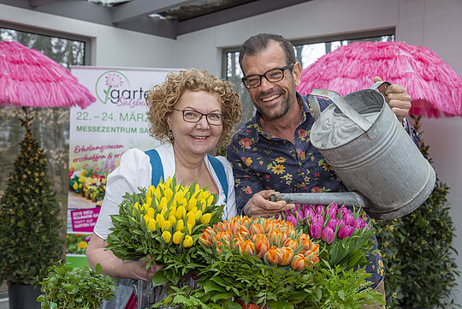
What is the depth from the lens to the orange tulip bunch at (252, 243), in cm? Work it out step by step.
Opposite edges: (203, 230), (318, 255)
Actual size across the line of sight ≈ 23.9 cm
Size in pixels = √((318 - 203)² + (255 - 230)²) = 118 px
Focal length ≈ 480 px
Distance = focal length × actual size / size in pixels = 480 × 23.9 / 118 = 97.2 cm
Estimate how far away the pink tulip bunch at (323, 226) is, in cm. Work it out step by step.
Opposite edges: (276, 217), (363, 214)
Actual size across the line of sight ≈ 20.3 cm
Size in pixels = √((363 - 276)² + (217 - 214)²) = 87 px
Distance = focal length × actual size / size in pixels = 480 × 20.3 / 87 = 112.0 cm
